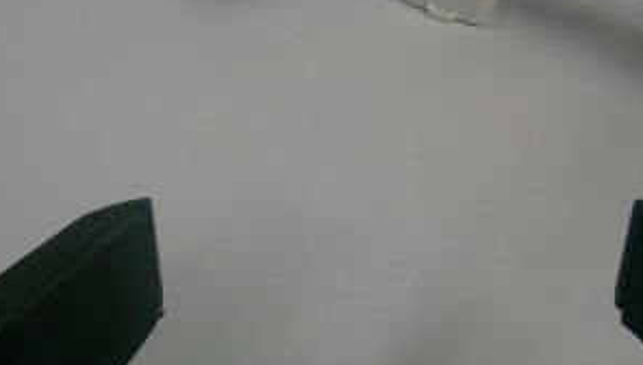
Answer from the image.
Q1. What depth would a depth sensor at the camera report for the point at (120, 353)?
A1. The depth is 7.6cm.

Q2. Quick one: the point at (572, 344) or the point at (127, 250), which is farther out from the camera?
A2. The point at (572, 344), I'd say.

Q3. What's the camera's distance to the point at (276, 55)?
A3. About 28.3cm from the camera.

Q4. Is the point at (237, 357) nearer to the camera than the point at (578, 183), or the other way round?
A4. The point at (237, 357), by the look of it.

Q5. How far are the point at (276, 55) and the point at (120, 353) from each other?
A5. That's roughly 23.1cm.

